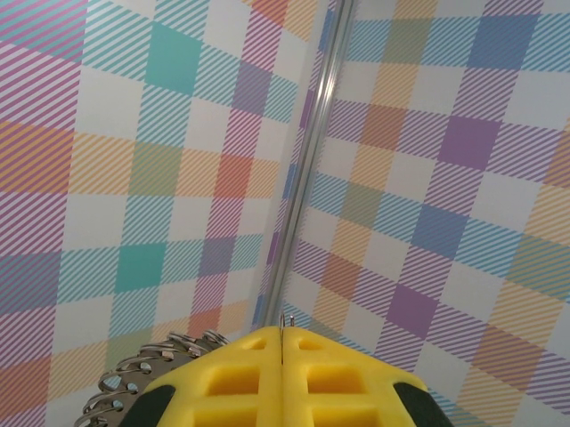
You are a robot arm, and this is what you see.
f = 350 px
In camera coordinates, the spot at (x=192, y=160) has a depth of sixty-three centimetres.
Comparing the spot at (x=305, y=62) with the spot at (x=567, y=279), the nearer to the camera is the spot at (x=567, y=279).
Of the spot at (x=390, y=232) and the spot at (x=69, y=140), the one nearer the lens is the spot at (x=69, y=140).
The distance from the camera to the spot at (x=215, y=387) comes out to seven centimetres.
From the viewpoint of this photo, the spot at (x=226, y=214) is seventy-four centimetres away.
The straight-line distance between the spot at (x=390, y=232) and the spot at (x=567, y=279) is thirty centimetres.
The spot at (x=69, y=140) and the spot at (x=226, y=214) are thirty-three centimetres apart.
